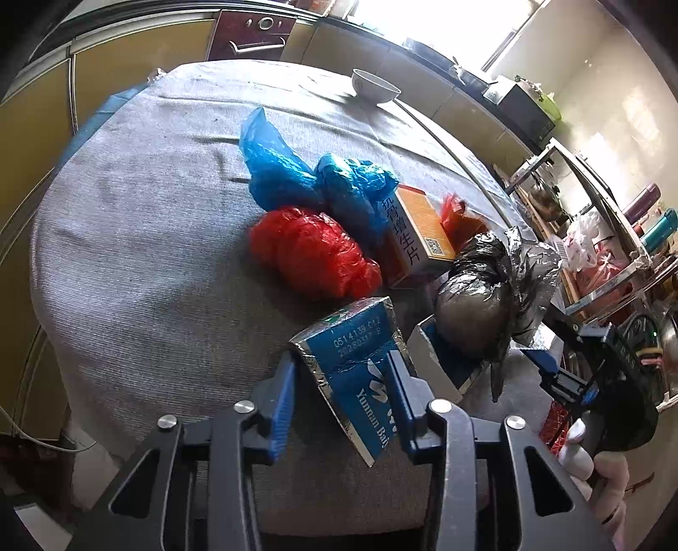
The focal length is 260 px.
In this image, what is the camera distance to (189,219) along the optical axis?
0.541 ft

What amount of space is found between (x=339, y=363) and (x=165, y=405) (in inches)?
3.81

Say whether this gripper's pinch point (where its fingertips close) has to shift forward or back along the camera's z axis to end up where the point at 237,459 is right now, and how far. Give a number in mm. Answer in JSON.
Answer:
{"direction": "back", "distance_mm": 77}

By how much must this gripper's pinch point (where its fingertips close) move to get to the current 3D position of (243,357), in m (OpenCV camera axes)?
(-0.054, 0.003, 0.008)

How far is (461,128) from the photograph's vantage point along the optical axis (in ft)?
3.969

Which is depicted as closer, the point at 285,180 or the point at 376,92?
the point at 285,180

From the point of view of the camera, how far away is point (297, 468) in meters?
0.119

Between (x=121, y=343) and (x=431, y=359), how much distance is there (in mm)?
184

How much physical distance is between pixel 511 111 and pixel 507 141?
0.867 ft

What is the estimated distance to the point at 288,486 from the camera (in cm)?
11.2

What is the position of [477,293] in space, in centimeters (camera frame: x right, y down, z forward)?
(7.8, 0.1, 13.1)

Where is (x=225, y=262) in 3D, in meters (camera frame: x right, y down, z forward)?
(-0.076, -0.019, 0.162)

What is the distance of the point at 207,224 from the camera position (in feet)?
0.557

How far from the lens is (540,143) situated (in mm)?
1196

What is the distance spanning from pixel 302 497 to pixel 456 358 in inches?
4.89

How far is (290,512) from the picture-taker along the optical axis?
10.4 centimetres

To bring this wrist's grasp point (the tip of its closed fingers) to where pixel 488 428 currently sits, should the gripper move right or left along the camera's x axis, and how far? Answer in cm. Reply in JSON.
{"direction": "right", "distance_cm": 5.0}

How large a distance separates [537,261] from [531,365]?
0.693 feet

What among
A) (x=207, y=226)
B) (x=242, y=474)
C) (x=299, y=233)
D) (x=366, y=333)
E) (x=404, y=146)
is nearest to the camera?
(x=242, y=474)

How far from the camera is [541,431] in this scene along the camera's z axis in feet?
0.693

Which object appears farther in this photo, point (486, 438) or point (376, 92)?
point (376, 92)

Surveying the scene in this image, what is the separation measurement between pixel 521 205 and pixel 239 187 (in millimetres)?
1354

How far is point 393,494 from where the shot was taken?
12.9 centimetres

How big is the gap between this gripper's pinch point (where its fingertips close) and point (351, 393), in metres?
0.021

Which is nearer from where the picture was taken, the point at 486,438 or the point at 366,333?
the point at 486,438

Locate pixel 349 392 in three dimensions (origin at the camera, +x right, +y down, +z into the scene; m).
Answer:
(0.005, 0.047, 0.114)

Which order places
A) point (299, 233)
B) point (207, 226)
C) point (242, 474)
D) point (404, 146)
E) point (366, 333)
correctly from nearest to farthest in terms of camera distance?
point (242, 474), point (366, 333), point (299, 233), point (207, 226), point (404, 146)
